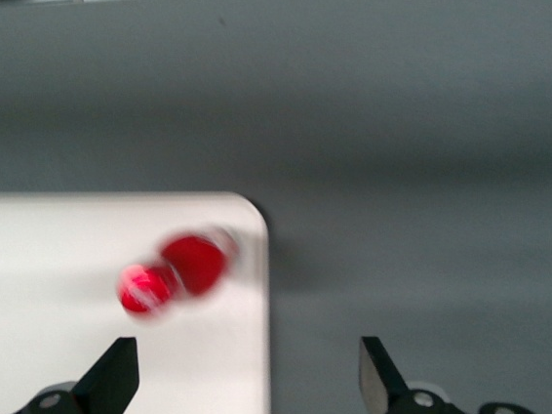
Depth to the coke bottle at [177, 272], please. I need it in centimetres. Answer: 27.4 cm
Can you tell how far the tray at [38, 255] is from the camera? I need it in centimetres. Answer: 36.8 cm
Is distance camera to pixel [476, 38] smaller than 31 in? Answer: yes
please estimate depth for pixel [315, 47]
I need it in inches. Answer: 14.4 in
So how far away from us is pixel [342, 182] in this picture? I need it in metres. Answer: 0.366 m
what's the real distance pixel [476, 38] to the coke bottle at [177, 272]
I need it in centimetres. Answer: 35.0 cm
